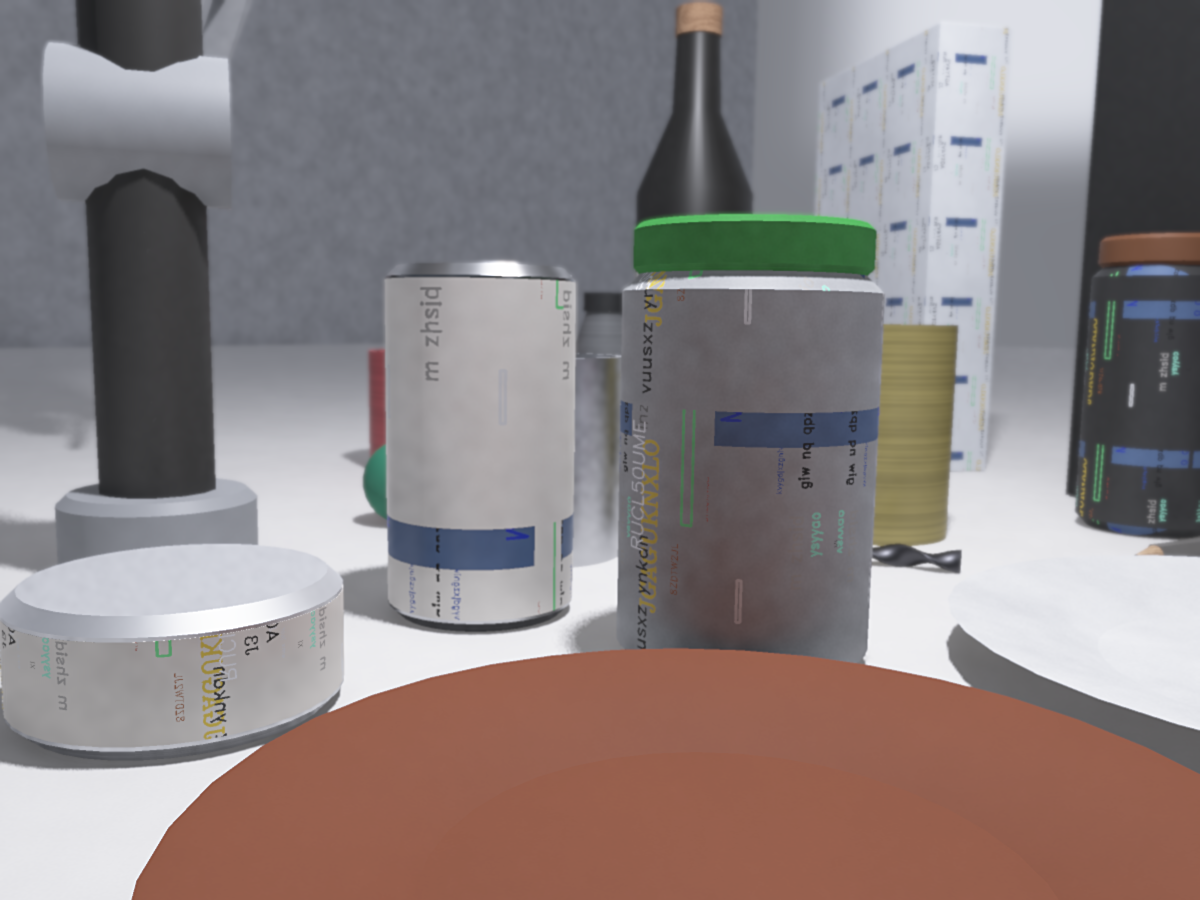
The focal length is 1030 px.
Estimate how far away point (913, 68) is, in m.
0.72
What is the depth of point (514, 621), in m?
0.34
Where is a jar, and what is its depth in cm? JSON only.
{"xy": [749, 435], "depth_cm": 27.8}
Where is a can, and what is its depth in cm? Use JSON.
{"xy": [479, 443], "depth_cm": 33.4}
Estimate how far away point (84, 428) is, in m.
0.93
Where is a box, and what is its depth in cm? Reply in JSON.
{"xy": [928, 190], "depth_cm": 70.8}
